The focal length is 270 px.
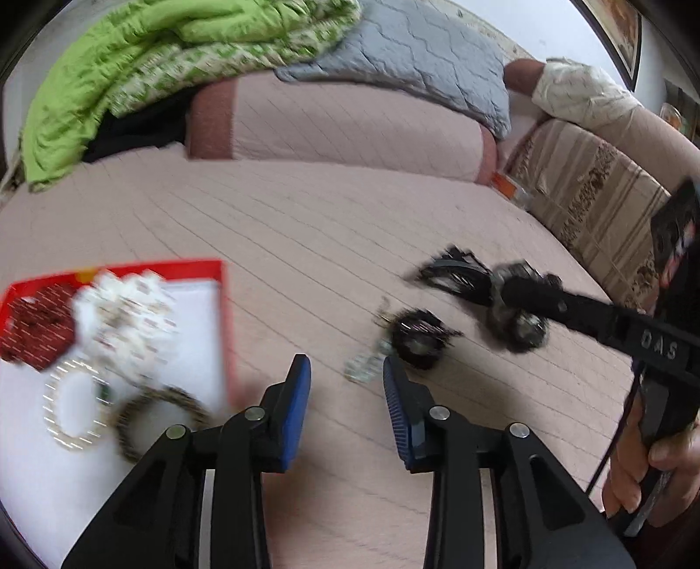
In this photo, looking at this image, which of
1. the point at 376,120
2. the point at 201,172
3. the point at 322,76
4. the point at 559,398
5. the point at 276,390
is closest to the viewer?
the point at 276,390

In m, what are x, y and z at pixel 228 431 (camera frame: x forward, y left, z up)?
(0.065, 0.035, -0.040)

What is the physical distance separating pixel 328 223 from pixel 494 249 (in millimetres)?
268

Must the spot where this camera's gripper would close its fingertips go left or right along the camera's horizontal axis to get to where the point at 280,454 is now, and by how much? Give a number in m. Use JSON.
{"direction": "left", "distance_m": 0.018}

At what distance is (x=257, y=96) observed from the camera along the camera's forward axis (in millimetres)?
393

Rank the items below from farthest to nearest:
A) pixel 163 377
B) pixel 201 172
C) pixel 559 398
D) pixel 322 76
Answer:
pixel 322 76 > pixel 201 172 > pixel 559 398 > pixel 163 377

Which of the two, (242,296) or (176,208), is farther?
(176,208)

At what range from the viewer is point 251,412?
0.245ft

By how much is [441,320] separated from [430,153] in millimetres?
496

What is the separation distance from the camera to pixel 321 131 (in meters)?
0.471

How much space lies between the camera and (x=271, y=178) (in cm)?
38.6

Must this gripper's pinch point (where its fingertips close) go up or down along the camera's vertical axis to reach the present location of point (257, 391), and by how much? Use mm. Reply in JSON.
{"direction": "down", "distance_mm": 30}

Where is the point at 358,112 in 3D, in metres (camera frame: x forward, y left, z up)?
(0.470, -0.021, 0.377)

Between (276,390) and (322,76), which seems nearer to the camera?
(276,390)

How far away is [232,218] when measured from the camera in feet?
0.939

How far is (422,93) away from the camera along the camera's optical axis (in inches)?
19.54

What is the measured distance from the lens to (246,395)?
6.19 inches

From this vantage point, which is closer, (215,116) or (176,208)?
(176,208)

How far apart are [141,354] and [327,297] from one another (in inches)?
6.23

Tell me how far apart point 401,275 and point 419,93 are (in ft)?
1.705

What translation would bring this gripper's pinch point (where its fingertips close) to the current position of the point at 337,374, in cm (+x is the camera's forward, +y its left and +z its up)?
(5.5, 0.7, -2.3)

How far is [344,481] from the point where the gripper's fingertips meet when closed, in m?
0.077

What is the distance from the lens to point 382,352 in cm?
20.7

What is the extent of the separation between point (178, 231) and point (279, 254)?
125 millimetres

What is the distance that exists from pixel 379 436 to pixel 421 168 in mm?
602

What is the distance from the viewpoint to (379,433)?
15.9cm

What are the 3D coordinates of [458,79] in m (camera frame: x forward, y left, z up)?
(0.482, -0.282, 0.547)
